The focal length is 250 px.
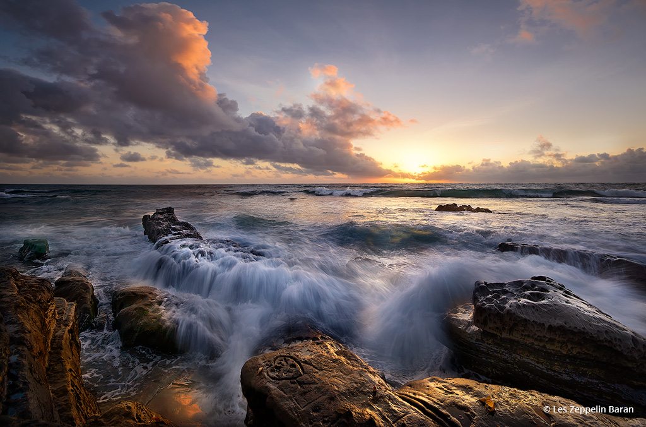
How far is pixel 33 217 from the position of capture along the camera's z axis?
53.6ft

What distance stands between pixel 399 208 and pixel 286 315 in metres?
16.8

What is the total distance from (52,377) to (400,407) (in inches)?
109

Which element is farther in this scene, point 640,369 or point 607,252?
point 607,252

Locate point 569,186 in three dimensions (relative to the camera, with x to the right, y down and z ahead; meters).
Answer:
(47.62, -5.30, 49.06)

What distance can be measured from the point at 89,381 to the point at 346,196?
108 feet

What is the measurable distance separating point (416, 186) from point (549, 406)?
193ft

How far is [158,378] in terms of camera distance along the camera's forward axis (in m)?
3.28

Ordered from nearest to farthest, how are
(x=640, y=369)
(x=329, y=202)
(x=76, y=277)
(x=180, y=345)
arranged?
(x=640, y=369)
(x=180, y=345)
(x=76, y=277)
(x=329, y=202)

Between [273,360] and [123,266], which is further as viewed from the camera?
[123,266]

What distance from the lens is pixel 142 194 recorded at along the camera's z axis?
39938 mm

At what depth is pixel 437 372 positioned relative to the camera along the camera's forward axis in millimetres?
3561

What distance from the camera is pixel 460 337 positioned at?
145 inches

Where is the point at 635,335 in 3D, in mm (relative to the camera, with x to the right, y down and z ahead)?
(3527, 1377, 2863)

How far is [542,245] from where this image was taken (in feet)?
26.6

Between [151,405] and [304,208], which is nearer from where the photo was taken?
[151,405]

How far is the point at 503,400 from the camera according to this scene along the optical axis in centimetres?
197

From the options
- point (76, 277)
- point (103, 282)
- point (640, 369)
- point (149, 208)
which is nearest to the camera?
point (640, 369)

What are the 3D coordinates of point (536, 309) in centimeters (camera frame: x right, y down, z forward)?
(270, 122, 321)

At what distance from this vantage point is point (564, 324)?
300 centimetres

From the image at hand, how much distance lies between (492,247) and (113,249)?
1348cm

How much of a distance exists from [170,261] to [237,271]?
202 centimetres

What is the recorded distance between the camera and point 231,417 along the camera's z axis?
9.00 feet
